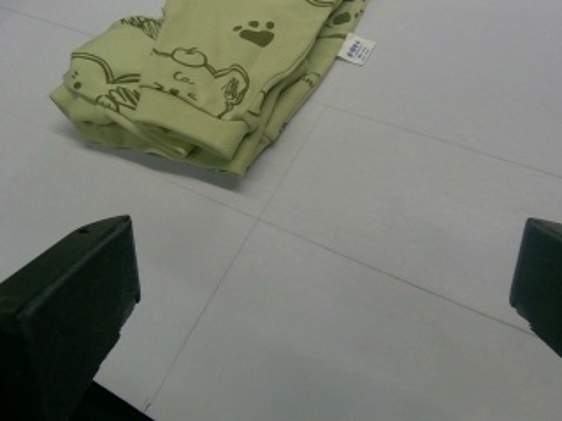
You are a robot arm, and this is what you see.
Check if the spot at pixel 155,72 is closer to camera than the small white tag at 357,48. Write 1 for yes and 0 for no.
1

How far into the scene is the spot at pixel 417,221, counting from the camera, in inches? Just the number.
8.0

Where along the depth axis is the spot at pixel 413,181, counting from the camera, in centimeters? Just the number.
21.6

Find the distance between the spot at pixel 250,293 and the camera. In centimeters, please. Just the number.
19.4

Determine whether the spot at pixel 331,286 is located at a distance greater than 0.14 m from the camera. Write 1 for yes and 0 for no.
1

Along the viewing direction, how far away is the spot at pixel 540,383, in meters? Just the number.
0.161

